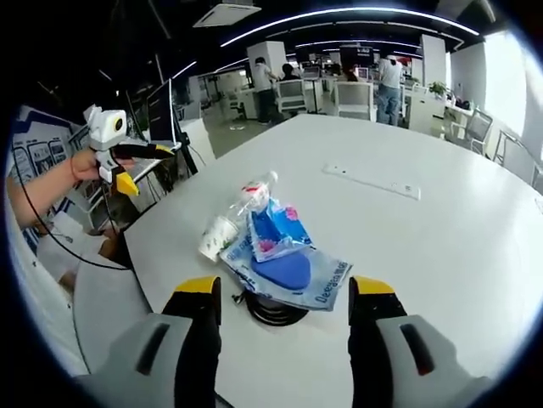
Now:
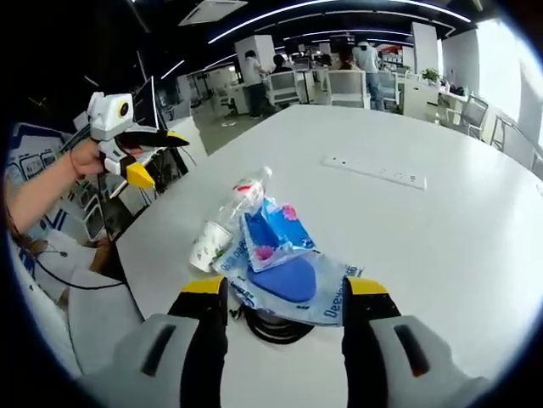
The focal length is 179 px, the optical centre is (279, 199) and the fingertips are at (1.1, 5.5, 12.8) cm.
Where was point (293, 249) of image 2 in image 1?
[293, 243]
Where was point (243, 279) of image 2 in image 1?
[247, 268]
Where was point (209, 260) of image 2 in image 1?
[217, 250]
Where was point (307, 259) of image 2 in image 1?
[304, 254]
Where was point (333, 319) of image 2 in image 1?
[323, 304]
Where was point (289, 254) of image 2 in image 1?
[289, 248]
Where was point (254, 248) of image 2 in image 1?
[258, 242]
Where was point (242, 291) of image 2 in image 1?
[245, 277]
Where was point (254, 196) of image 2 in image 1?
[261, 197]
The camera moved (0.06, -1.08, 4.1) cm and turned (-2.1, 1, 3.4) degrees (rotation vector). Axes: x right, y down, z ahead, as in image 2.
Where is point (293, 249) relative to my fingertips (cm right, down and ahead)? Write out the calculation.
Same point in image 1: (293, 243)
Lens distortion: small
With the camera's turn undone = (293, 243) rotated by (2.1, -1, -3.4) degrees = (292, 235)
Shift in y = 235 − 249 = -14 px
Pixels from centre = 235 − 199 = 36 px
Depth = (focal length × move down − pixels from centre × move ahead) ÷ shift = (179 × (-1.08) − 36 × 4.1) ÷ (-14) = (-193.32 − 147.6) ÷ (-14) = -340.92 ÷ (-14) = 24.4 cm
Right of the camera ≈ 2.0 cm
Down from the camera ≈ 7.1 cm
From the fingertips = (right, down, depth) − fingertips = (2.0, 7.1, 24.4) − (1.1, 5.5, 12.8) = (0.9, 1.6, 11.6) cm
Would closing now pinch that exact spot? no
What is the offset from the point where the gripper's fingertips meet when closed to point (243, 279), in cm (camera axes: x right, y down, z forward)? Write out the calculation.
Same point in image 1: (247, 268)
Lens distortion: too large to triangulate
Depth by eye ≈ 24.8 cm
Right of the camera ≈ -5.4 cm
Down from the camera ≈ 12.1 cm
From the fingertips = (right, down, depth) − fingertips = (-5.4, 12.1, 24.8) − (1.1, 5.5, 12.8) = (-6.5, 6.6, 12.0) cm
Would closing now pinch that exact spot? no
